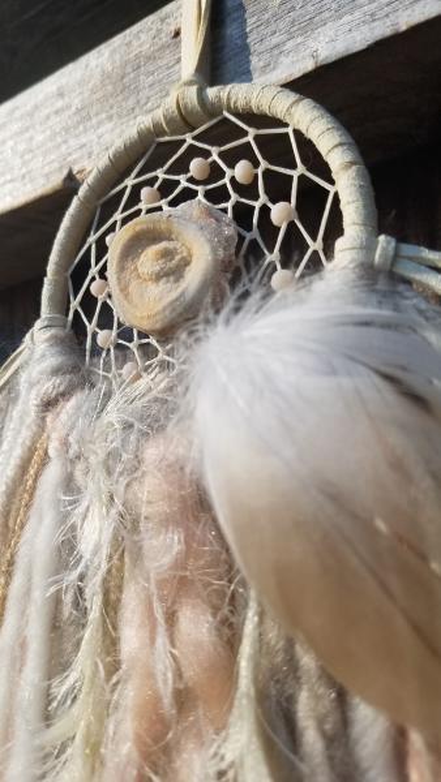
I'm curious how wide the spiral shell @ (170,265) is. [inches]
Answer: roughly 1.7 inches
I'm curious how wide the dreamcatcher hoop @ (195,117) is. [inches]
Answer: roughly 3.4 inches
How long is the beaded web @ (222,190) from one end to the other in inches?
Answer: About 3.8 inches.
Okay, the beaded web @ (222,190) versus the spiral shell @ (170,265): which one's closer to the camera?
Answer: The spiral shell is closest.
